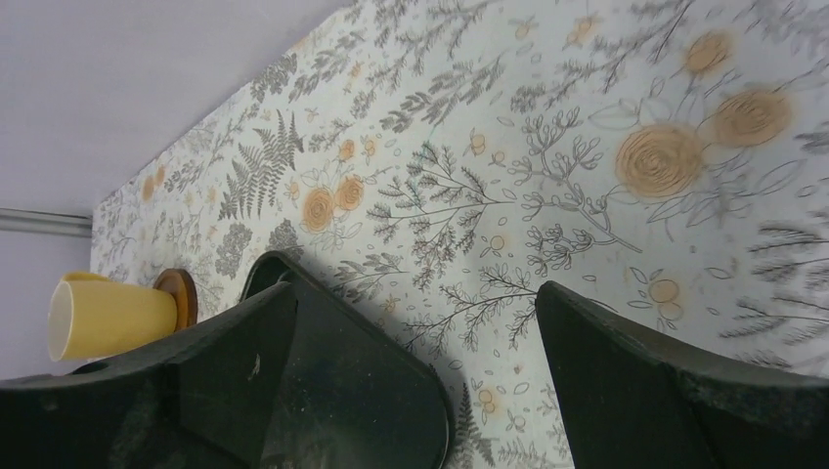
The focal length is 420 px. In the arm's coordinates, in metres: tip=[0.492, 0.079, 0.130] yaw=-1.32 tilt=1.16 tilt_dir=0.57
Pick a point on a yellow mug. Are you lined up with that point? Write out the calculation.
Yellow mug: at (110, 317)
Spot straight below the gripper: (538, 300)
Gap right in the picture ≈ -0.421 m
Gap up in the picture ≈ -0.007 m
Picture right, in the arm's axes = (cos(yaw), sin(yaw)) = (cos(-1.32), sin(-1.32)) = (0.248, -0.969)
Picture up, in the arm's axes = (-sin(yaw), cos(yaw)) = (0.969, 0.248)
Move = gap right · picture right + gap up · picture up = -0.421 · (0.248, -0.969) + (-0.007) · (0.969, 0.248) = (-0.111, 0.406) m
New position = tip + move = (0.492, 0.079) + (-0.111, 0.406) = (0.381, 0.485) m
Distance to move = √((-0.111)² + 0.406²) = 0.421 m
Lined up (within 0.02 m)? 0.421 ≥ 0.02, so no
